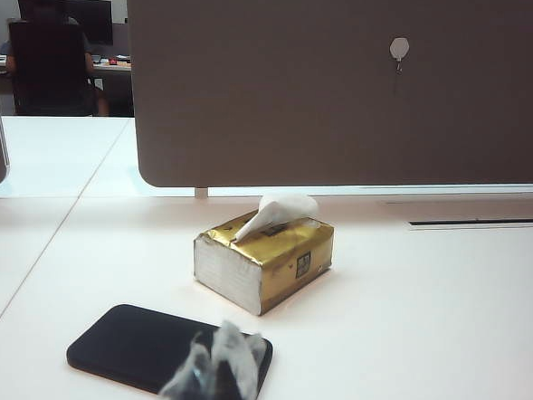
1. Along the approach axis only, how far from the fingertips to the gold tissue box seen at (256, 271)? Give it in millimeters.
251 mm
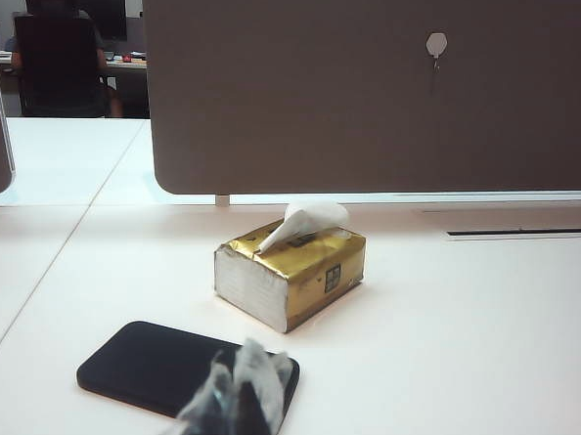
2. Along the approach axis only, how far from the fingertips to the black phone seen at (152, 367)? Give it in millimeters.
182 mm
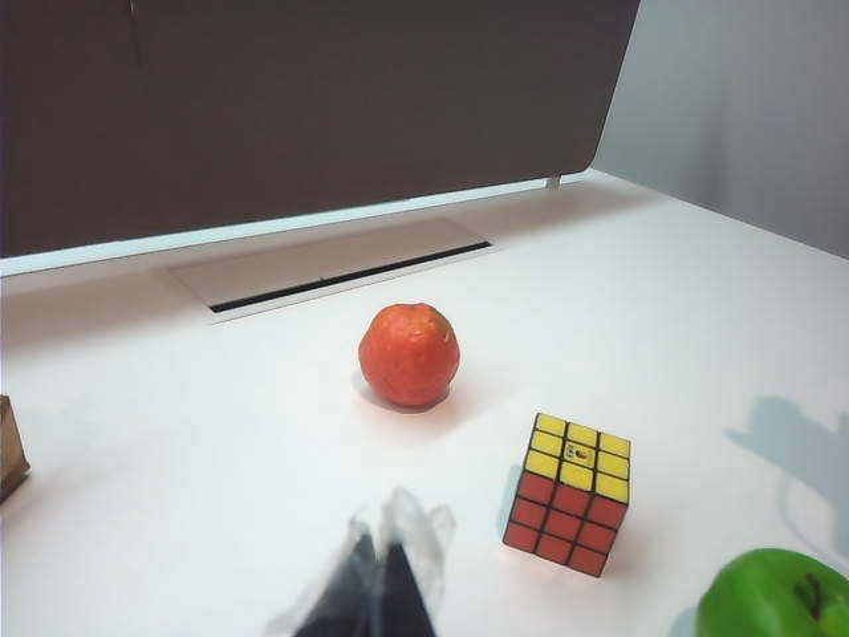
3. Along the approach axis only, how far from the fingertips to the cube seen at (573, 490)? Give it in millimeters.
172 mm
